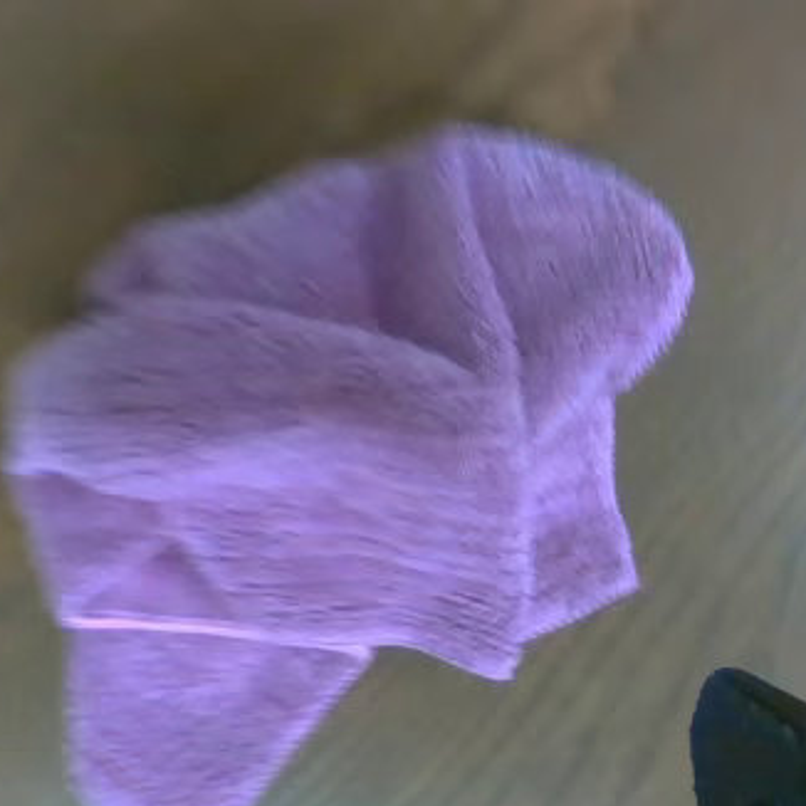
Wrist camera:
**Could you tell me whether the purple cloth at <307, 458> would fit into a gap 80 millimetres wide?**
no

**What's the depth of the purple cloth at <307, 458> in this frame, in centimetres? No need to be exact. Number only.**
19

